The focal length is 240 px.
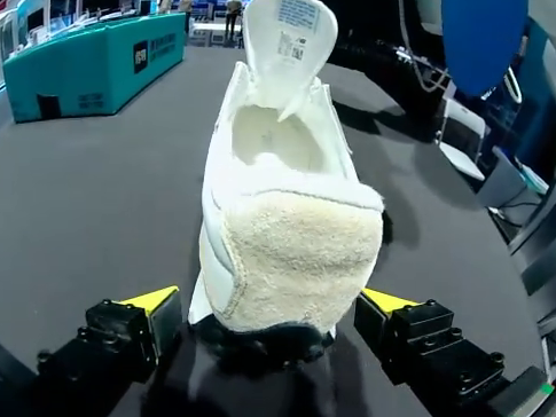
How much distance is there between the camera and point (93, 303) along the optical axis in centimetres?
12.3

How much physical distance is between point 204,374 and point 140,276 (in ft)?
0.264

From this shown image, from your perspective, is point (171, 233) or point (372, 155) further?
point (372, 155)

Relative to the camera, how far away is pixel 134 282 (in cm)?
14.3

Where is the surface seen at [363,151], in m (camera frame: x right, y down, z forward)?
(0.122, -0.080, 0.323)

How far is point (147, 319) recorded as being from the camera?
68 millimetres

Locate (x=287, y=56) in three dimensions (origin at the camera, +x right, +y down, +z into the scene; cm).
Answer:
(0.7, -11.9, 16.4)

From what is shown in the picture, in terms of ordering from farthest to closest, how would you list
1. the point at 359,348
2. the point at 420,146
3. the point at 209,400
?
the point at 420,146, the point at 359,348, the point at 209,400

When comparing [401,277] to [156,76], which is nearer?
[401,277]

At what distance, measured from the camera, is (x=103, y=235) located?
161 mm

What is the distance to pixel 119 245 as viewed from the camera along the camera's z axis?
0.522ft

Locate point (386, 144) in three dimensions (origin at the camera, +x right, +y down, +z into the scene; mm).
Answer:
(177, -103, 358)

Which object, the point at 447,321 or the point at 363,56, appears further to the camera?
the point at 363,56

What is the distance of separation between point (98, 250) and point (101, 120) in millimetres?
239

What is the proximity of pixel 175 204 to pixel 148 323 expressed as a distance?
14.5cm

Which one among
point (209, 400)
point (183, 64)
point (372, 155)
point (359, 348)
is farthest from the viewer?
point (183, 64)

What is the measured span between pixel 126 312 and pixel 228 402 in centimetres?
9.2

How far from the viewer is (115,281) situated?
5.49 inches

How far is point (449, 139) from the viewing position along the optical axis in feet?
5.133

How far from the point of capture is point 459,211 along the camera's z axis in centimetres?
27.4

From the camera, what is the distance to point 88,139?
0.241 metres

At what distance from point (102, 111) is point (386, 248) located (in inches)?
16.63

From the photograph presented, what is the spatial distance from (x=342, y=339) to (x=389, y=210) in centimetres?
15.4
